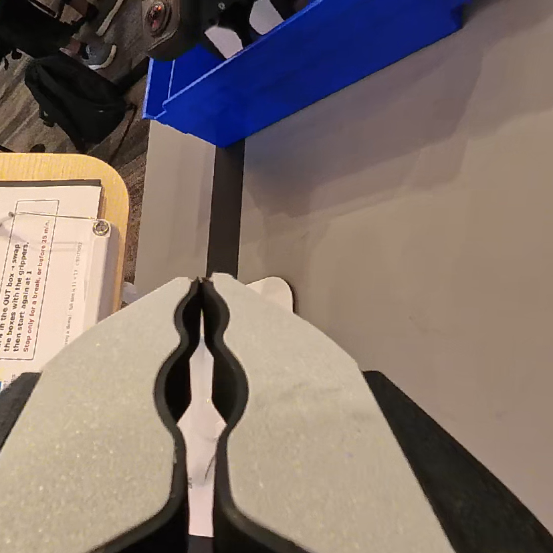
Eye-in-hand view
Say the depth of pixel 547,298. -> 344 millimeters
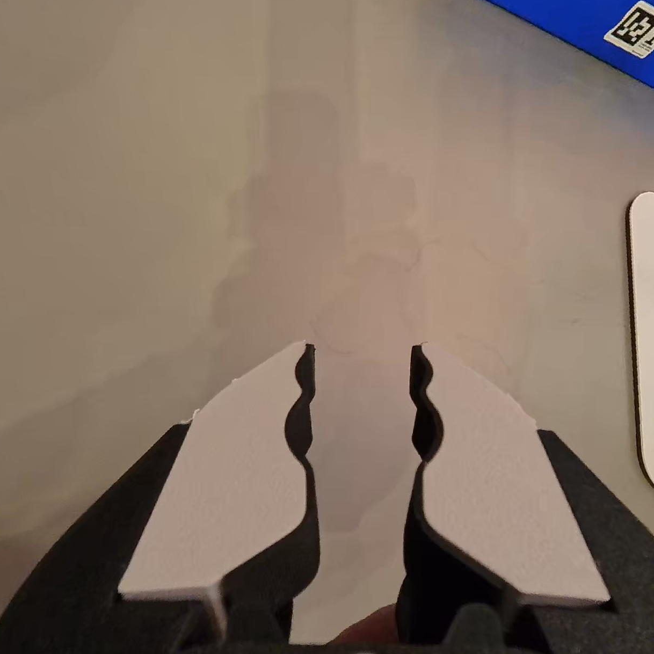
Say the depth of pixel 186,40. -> 253 millimeters
